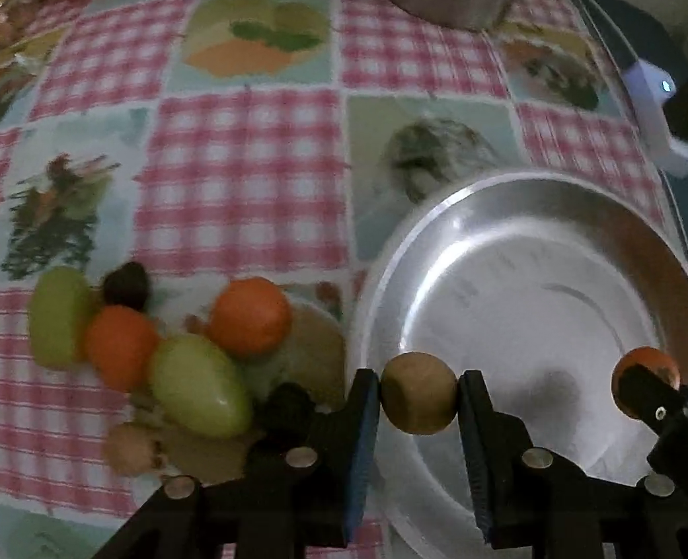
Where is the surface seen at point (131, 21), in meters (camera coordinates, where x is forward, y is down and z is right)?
(0.255, -0.208, -0.188)

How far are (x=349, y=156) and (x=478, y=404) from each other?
0.172m

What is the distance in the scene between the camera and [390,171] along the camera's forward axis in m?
0.229

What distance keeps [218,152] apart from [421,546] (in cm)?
22.6

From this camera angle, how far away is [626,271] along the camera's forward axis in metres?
0.215

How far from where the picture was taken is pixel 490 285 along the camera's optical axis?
0.211 metres

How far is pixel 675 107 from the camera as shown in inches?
8.95

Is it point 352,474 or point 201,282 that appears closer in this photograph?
point 352,474

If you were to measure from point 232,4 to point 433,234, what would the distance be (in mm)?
252

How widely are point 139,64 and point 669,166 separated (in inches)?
16.91

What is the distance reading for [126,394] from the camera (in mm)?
180

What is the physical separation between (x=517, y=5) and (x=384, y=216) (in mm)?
287

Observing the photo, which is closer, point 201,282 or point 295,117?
point 201,282

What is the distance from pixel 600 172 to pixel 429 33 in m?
0.172

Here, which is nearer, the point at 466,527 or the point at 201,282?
the point at 466,527

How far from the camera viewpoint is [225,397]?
15.7 cm

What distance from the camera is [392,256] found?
0.178m

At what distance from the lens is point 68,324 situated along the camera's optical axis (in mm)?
157

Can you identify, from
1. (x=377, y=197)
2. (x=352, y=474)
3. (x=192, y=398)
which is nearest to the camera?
(x=352, y=474)

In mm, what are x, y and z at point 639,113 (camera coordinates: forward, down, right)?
(270, -152, 257)

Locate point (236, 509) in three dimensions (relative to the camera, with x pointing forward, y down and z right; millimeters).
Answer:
(65, 42, -22)

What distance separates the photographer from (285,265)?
0.679 ft

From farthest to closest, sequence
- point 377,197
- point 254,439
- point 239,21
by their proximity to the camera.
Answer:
point 239,21 → point 377,197 → point 254,439
